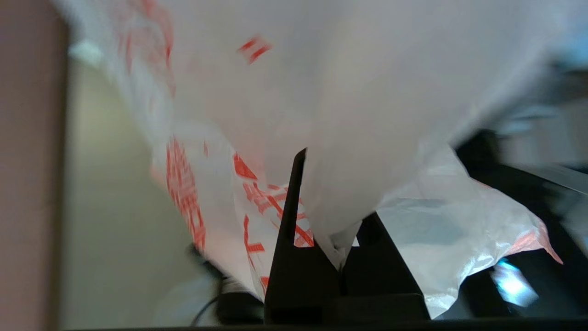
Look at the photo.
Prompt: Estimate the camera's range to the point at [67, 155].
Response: 0.387 m.

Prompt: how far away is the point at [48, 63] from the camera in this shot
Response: 0.381 m.

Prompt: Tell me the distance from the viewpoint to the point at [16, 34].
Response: 0.361 m.

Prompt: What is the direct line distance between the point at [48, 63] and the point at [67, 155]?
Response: 0.120 m.

